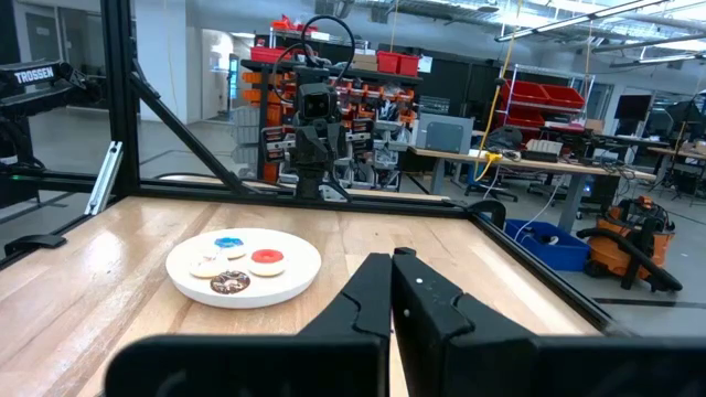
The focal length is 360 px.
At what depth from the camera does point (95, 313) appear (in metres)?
0.357

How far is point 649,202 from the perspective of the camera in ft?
7.807

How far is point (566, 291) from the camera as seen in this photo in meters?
0.499

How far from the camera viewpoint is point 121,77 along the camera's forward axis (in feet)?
2.051

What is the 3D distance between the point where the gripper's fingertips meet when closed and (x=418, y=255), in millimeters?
485

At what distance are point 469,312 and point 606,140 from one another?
147.97 inches

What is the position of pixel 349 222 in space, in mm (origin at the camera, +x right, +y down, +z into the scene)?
(-9, 42, 690)

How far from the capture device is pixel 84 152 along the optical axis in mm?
3008

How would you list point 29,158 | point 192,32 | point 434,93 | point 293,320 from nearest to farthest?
1. point 293,320
2. point 29,158
3. point 434,93
4. point 192,32

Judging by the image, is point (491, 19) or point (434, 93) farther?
point (491, 19)

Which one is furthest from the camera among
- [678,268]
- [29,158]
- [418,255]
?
[678,268]

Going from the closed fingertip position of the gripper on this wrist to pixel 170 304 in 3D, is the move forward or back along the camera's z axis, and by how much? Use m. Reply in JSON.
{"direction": "forward", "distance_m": 0.277}

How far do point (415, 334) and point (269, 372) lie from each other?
1.84 inches

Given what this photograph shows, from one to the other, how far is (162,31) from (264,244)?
4.801 m

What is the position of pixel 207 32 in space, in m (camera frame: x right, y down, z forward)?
(-1.775, -2.043, 4.321)

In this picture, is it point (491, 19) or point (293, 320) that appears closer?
point (293, 320)

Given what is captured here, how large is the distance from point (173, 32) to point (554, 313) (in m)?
4.993

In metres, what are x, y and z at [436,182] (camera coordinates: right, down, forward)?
(0.609, -0.131, 2.638)

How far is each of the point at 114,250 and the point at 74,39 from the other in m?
4.641

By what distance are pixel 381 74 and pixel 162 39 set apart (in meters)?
3.466

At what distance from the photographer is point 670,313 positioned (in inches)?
82.64

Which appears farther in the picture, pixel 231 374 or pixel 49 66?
pixel 49 66

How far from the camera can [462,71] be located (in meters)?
3.889

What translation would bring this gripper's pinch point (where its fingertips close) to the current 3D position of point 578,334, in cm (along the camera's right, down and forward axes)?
(25.2, 13.9, 30.5)

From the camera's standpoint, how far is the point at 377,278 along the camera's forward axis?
0.265ft

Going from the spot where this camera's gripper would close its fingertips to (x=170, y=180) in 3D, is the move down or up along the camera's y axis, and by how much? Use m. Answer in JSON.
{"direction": "up", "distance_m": 0.061}

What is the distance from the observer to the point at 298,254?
0.496m
